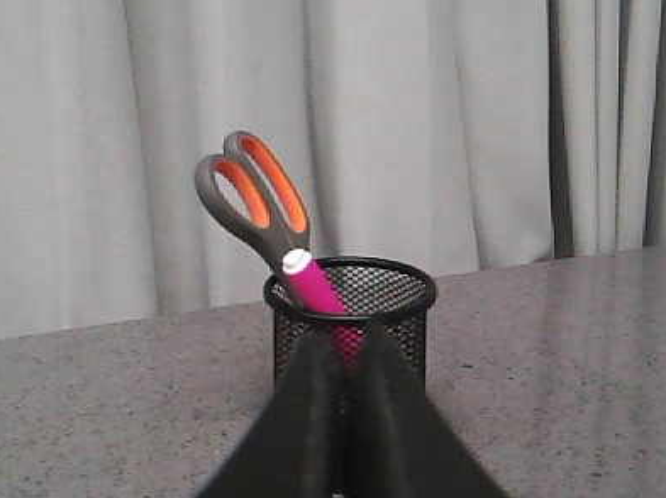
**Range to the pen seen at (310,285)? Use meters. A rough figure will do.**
0.42

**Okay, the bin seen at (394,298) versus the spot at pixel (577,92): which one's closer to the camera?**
bin seen at (394,298)

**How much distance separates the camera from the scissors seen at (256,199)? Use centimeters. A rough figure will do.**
44

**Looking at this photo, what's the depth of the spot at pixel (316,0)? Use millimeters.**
645

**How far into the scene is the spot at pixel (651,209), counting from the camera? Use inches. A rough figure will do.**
33

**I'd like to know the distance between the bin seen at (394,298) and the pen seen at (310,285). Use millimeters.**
54

